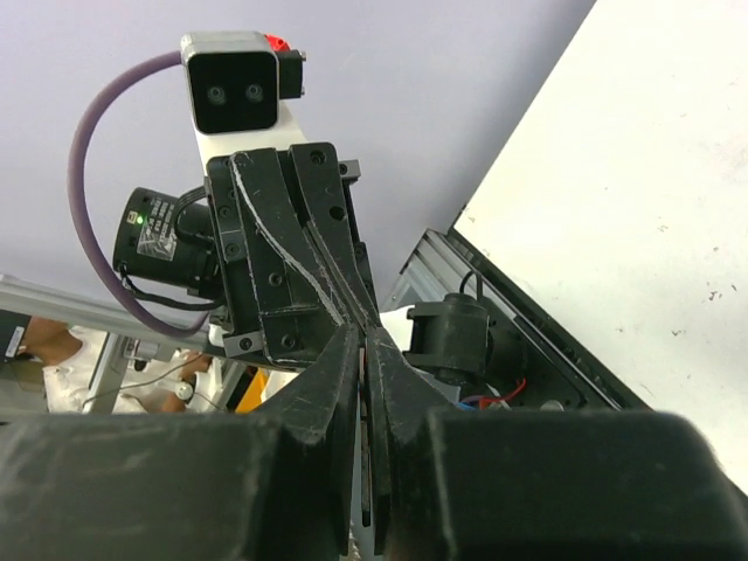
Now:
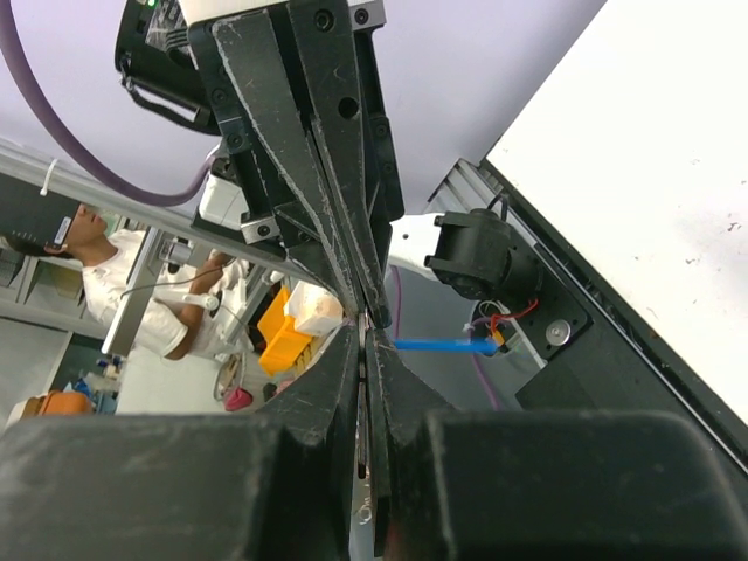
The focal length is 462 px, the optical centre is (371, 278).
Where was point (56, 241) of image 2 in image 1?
[8, 353]
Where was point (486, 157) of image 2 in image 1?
[453, 226]
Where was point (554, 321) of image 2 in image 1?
[546, 403]
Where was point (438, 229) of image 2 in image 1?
[411, 322]
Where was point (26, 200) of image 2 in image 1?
out of view
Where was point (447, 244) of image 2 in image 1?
[423, 336]
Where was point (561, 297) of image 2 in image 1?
[549, 375]
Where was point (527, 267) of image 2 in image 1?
[510, 344]
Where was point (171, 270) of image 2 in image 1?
[137, 367]
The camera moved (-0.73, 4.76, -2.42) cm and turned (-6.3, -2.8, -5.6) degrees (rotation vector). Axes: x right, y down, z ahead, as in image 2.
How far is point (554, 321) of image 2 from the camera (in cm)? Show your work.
In image 1: (546, 403)
Lens distortion: small
Without the rotation = (546, 403) rotated by (6.3, 2.8, 5.6) degrees = (557, 369)
Shift in y = 369 − 321 = 48 px
Pixels from centre = 369 − 278 = 91 px
Depth = (focal length × move down − pixels from centre × move ahead) / shift = (462 × 4.76 − 91 × (-2.42)) / 48 = (2199.12 − (-220.22)) / 48 = 2419.34 / 48 = 50.4 cm
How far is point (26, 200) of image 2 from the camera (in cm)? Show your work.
In image 1: out of view, so can't triangulate
Depth ≈ 74.1 cm
